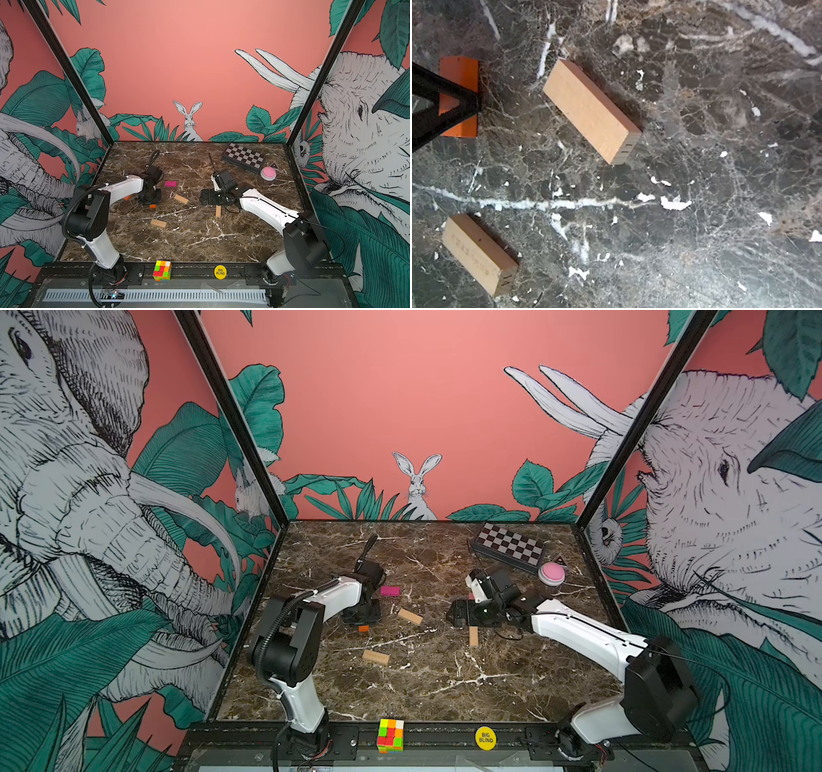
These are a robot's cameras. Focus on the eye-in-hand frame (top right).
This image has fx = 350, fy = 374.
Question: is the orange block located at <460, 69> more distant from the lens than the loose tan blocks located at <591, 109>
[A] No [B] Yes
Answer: [B] Yes

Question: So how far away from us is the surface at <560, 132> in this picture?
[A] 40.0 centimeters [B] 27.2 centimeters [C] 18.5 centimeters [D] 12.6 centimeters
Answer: [B] 27.2 centimeters

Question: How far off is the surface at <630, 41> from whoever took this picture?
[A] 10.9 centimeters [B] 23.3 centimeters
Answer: [B] 23.3 centimeters

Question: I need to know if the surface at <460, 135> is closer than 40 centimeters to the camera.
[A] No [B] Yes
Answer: [B] Yes

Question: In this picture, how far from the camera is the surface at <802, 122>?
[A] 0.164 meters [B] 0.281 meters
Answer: [A] 0.164 meters

